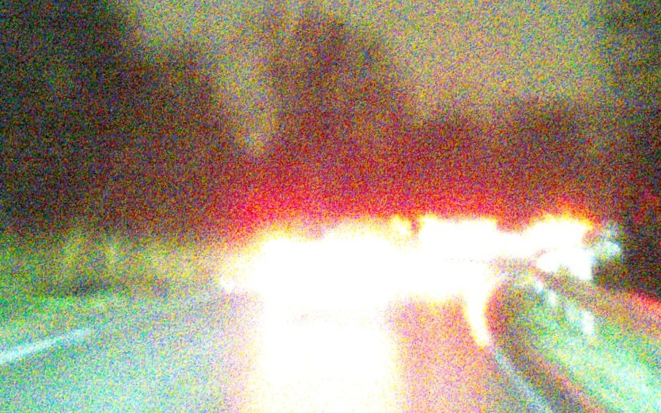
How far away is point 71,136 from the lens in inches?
1136

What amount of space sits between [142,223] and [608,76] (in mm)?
14084

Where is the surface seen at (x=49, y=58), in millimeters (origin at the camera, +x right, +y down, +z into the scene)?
(-5239, -2627, 21777)

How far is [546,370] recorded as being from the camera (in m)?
11.9

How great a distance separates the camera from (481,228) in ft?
125

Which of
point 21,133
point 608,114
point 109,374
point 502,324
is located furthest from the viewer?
point 608,114

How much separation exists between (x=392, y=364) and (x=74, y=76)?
11679 mm

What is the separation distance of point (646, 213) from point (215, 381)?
18.9 metres

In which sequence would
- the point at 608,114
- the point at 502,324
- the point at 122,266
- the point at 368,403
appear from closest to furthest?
1. the point at 368,403
2. the point at 502,324
3. the point at 122,266
4. the point at 608,114

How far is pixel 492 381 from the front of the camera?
1109 centimetres

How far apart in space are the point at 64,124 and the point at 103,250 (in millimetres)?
5448

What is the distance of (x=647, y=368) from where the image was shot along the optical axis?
11.2 m

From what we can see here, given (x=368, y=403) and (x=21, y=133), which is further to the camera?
(x=21, y=133)

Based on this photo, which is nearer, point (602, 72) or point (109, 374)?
point (109, 374)

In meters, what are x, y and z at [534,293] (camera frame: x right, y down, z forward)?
(3.57, 1.46, 20.92)

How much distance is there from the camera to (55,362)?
11.6 metres

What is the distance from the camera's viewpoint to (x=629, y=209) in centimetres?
2789

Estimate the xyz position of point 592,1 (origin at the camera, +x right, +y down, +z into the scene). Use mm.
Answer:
(3682, -2746, 16851)

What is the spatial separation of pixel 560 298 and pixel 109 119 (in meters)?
13.7

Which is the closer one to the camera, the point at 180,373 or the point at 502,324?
the point at 180,373

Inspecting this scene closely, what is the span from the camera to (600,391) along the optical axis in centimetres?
1050

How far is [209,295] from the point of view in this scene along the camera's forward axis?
22.4 m

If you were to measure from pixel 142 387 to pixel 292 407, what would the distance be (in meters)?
1.56
